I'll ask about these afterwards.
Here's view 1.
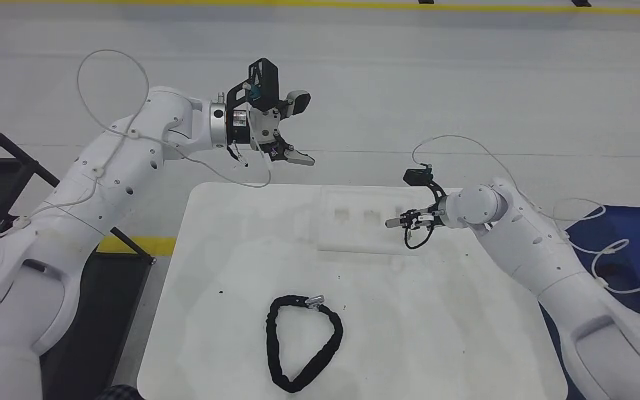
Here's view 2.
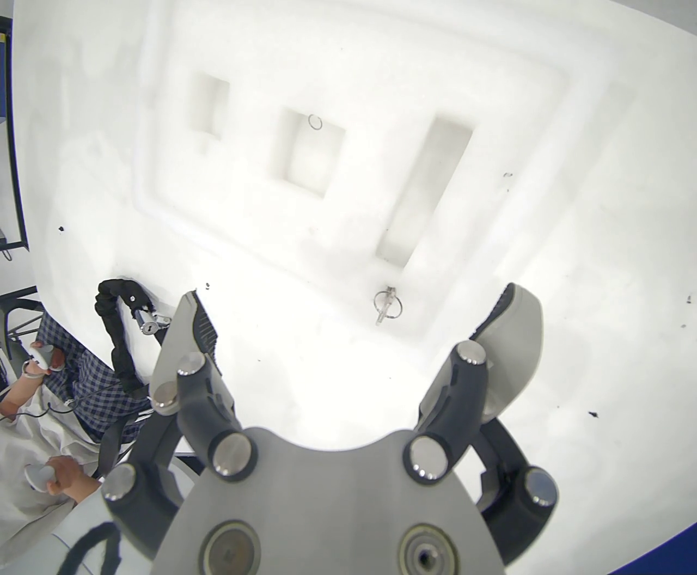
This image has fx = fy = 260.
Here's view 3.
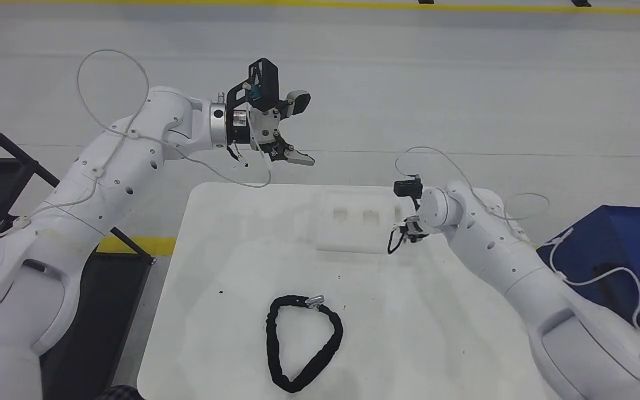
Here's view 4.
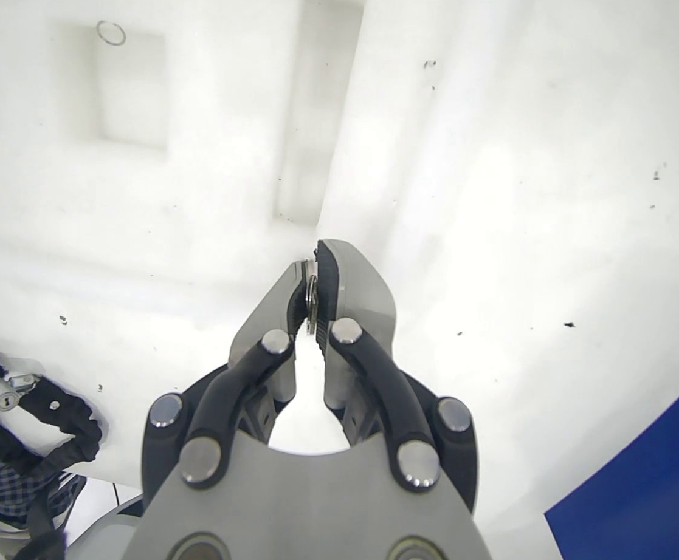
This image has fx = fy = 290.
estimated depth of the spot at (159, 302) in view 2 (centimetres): 34.4
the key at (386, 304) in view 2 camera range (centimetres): 19.1
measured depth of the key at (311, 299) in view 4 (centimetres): 12.2
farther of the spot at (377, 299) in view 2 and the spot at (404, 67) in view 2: spot at (377, 299) in view 2
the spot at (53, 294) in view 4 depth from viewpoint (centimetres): 19.9
